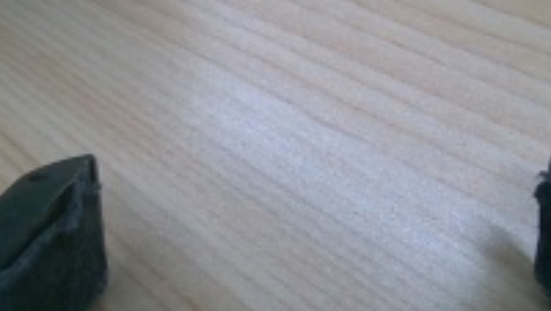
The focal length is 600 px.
Query: Depth reading at point (527,119), in metres?
Result: 0.118
Query: Depth reading at the wooden table at (351,23), in metres?
Result: 0.130
Query: Depth reading at point (406,45), in metres?
Result: 0.127
Query: Depth reading at point (497,216), in metres?
Result: 0.108
